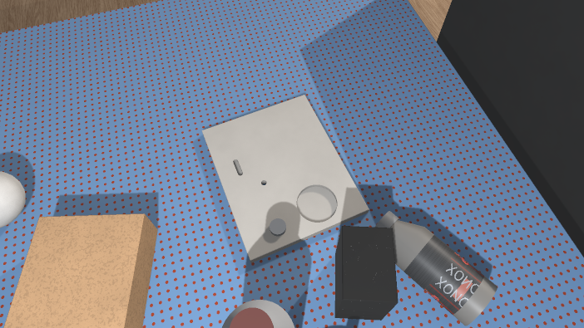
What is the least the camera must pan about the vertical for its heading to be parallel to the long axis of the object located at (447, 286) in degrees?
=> 43 degrees
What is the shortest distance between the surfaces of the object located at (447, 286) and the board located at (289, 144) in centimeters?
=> 2.1 centimetres
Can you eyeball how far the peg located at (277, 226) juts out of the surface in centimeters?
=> 0.6 centimetres
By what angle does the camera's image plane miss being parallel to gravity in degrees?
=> 62 degrees
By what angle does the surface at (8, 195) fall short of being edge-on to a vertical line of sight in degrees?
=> 26 degrees
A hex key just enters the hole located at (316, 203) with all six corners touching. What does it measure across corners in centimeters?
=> 4.8 centimetres
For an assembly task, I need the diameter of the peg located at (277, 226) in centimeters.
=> 1.9 centimetres
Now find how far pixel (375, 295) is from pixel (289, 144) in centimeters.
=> 23.2 centimetres
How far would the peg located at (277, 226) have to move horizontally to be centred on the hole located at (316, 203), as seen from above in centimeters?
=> 5.5 centimetres
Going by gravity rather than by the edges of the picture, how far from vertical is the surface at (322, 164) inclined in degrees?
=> 90 degrees
